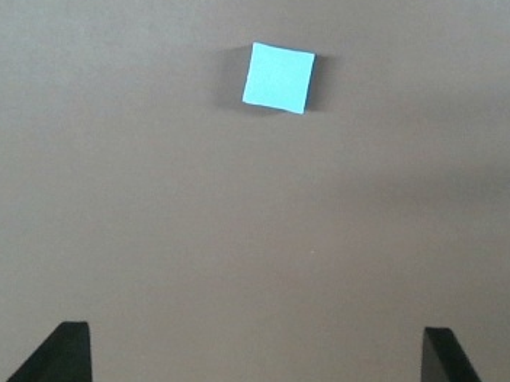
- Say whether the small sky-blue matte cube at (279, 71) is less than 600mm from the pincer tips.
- yes
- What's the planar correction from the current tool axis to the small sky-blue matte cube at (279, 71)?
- 2mm left, then 101mm up
